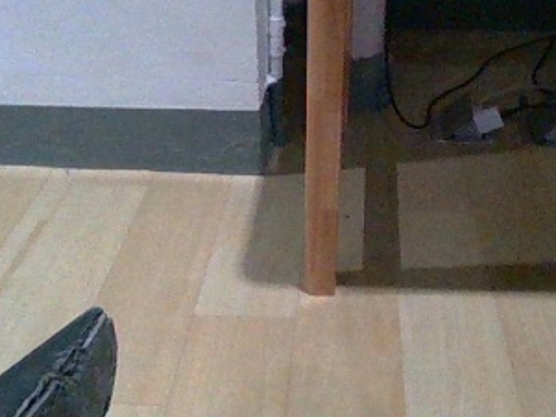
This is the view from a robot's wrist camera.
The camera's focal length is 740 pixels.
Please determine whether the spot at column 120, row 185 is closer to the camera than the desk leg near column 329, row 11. No
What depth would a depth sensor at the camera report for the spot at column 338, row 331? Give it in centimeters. 85.2 cm
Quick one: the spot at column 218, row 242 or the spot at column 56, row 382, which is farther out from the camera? The spot at column 218, row 242
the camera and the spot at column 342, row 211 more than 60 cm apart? Yes
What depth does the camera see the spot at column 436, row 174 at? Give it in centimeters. 112.8 cm
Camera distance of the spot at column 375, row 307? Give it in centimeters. 88.1 cm
